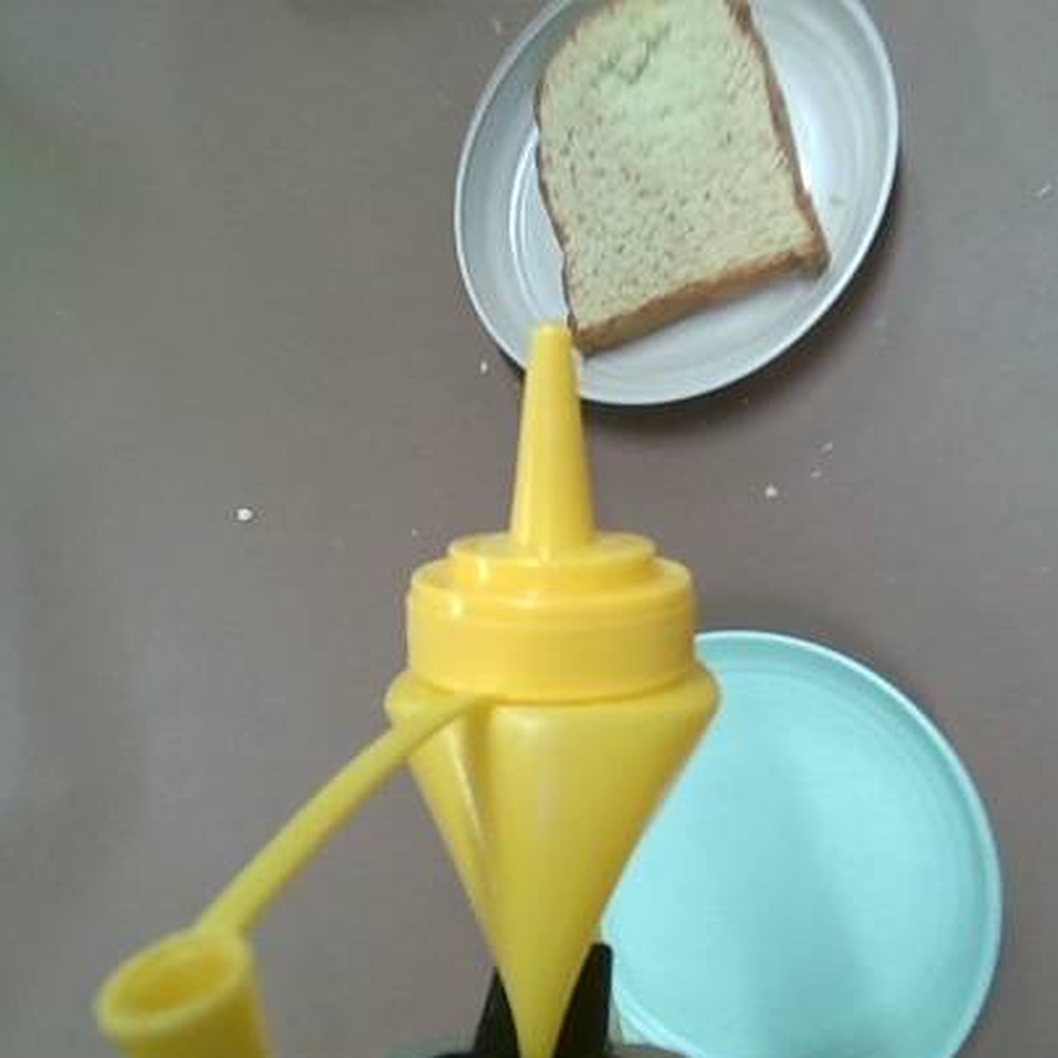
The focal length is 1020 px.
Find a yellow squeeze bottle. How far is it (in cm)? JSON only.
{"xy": [560, 618], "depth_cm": 12.1}
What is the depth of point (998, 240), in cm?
39.8
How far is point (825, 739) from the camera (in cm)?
40.4
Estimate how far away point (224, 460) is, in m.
0.546
